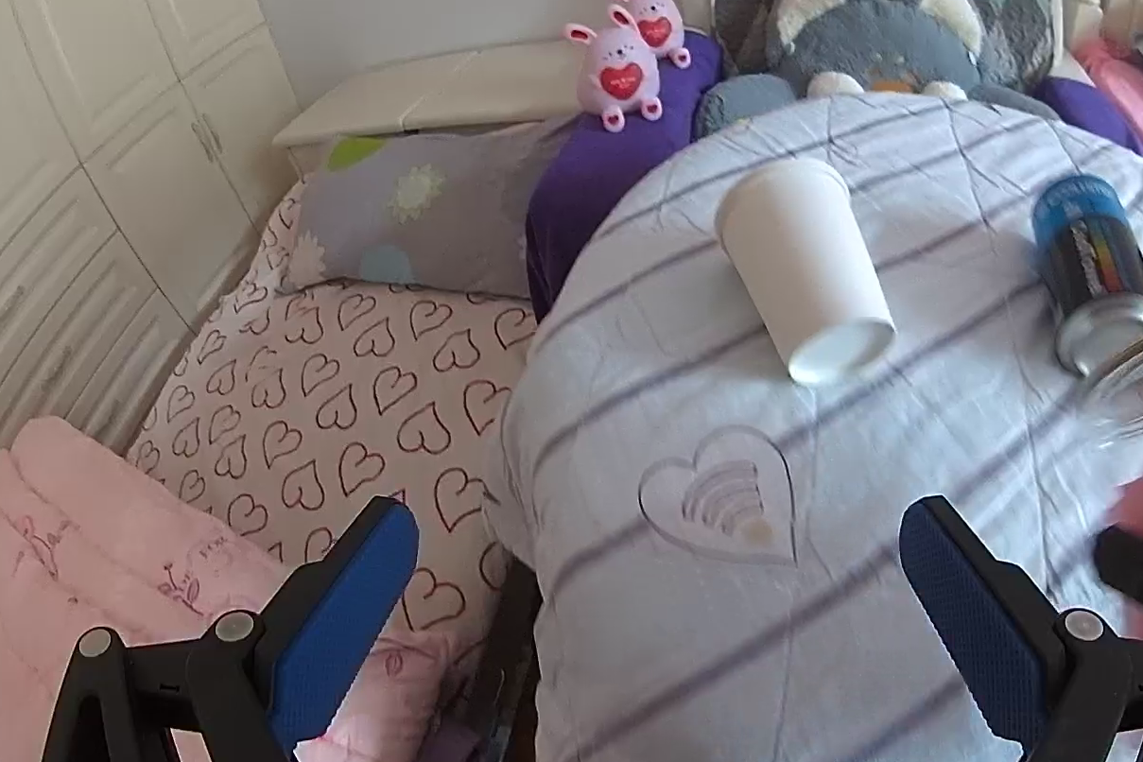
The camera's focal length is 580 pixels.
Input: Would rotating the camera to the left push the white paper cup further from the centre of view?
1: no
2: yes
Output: 2
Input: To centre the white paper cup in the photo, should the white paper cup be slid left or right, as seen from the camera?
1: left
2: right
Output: 1
